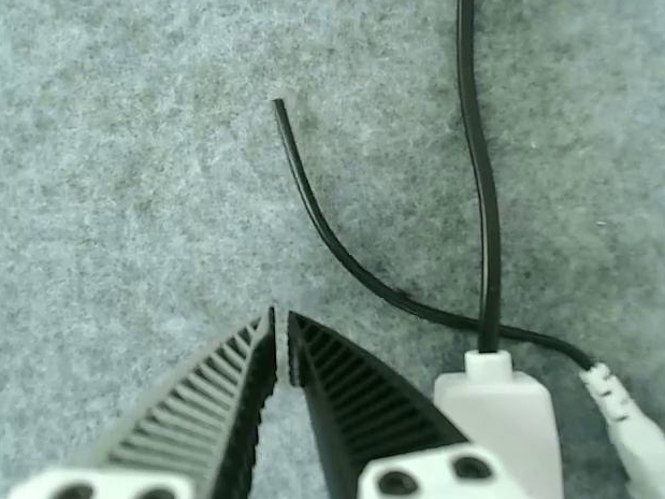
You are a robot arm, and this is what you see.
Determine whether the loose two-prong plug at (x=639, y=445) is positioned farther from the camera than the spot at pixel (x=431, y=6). No
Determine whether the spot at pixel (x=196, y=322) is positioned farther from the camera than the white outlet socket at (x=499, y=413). Yes
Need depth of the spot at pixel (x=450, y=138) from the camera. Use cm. The depth is 13.9cm.
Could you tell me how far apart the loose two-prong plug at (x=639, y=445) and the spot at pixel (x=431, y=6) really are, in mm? roughly 127mm
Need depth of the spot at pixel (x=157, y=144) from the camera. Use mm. It's 145mm away.
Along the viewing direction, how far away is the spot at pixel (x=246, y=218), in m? 0.142m.
